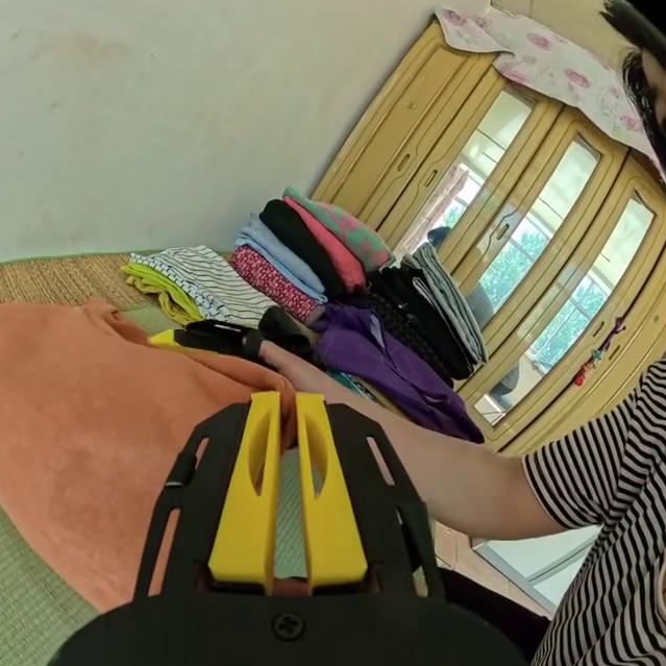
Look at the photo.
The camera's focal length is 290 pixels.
> The point at column 418, row 213: how much farther than the point at column 453, row 423? I need it in centimetres. Don't use digits.
seventy-six centimetres
> Next: the point at column 414, row 235 or the point at column 384, row 344, which is closer to the camera?
the point at column 384, row 344
> the depth at the point at column 390, row 183? I need it in centimetres. Don't use digits.
one hundred thirty-three centimetres
> The point at column 290, row 289 is how far from the camera? I need it in centimetres. Don't use digits.
ninety-seven centimetres
> If you measured straight from the point at column 453, row 423 to the point at column 390, row 183 with a ruler, what would you get? I need it in centimetres. Don't use digits.
one hundred seventeen centimetres
> How far off is the point at column 239, row 580 from whoever took this picture? I need it in centimetres. Don't use digits.
five centimetres
